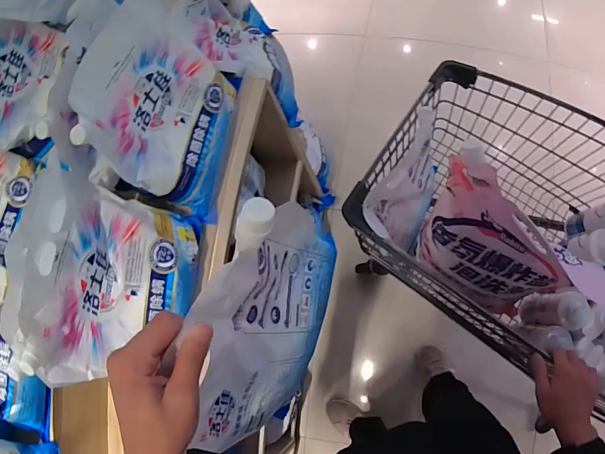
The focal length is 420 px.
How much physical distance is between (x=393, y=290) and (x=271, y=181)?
1.833 ft

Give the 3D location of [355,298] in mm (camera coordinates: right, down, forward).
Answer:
(173, 236, 1358)

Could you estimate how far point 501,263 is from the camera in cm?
64.0

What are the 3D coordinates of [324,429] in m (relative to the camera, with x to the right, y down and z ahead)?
(0.052, 0.663, 1.263)

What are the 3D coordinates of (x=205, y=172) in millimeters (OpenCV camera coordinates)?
(-151, -84, 627)

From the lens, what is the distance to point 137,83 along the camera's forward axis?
52.4 centimetres

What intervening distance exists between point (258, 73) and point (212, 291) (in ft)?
1.916

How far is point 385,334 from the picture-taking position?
4.389 feet

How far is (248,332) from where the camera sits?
0.360 meters

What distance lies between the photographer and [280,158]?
1.042m

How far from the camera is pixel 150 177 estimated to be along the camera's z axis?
564 mm

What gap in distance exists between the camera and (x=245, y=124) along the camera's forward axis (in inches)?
27.74

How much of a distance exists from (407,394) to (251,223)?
112.2 cm

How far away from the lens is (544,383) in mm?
447

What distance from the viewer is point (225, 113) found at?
0.659 meters
